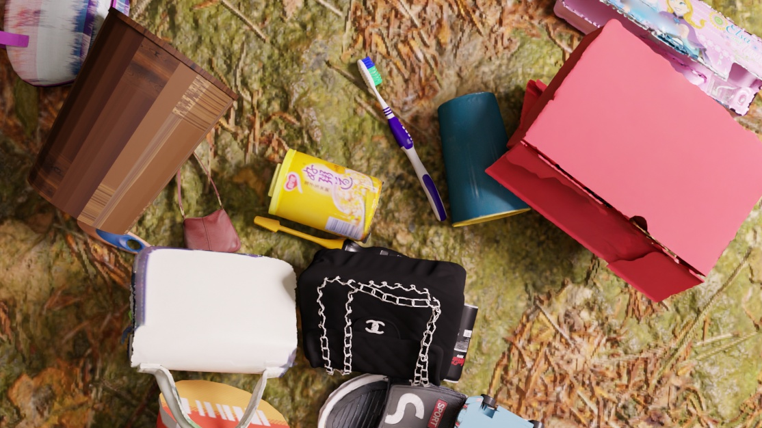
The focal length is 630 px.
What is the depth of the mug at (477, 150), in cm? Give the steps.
Opposite edges: (459, 96), (492, 220)
True size: about 12.8 cm
Size in the image = sqrt((492 - 459)^2 + (220 - 96)^2) = 128 px
Distance from the camera = focal length * true size / size in the image = 630 * 12.8 / 128 = 63.0 cm
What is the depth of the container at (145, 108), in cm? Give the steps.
Opposite edges: (176, 50), (65, 213)
True size: about 18.2 cm
Size in the image = sqrt((176 - 65)^2 + (213 - 50)^2) = 197 px
Distance from the camera = focal length * true size / size in the image = 630 * 18.2 / 197 = 58.2 cm
